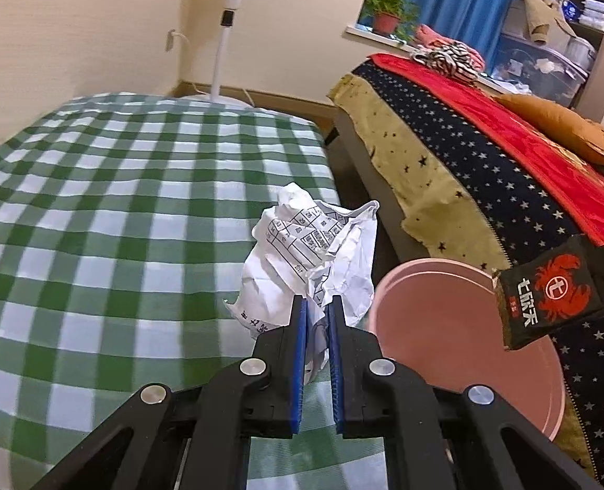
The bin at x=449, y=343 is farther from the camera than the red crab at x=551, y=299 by 234 millimeters.
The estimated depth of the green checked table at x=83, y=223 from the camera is 253 millimeters.
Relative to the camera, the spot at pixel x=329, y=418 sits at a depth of 182 millimeters.
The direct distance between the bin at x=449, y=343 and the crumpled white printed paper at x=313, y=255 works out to 357 millimeters.
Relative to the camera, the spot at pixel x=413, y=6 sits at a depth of 1412 millimeters.
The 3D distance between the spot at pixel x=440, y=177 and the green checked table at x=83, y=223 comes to 533 millimeters.
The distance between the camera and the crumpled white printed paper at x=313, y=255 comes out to 138 millimeters.
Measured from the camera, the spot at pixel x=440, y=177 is 520 millimeters away.
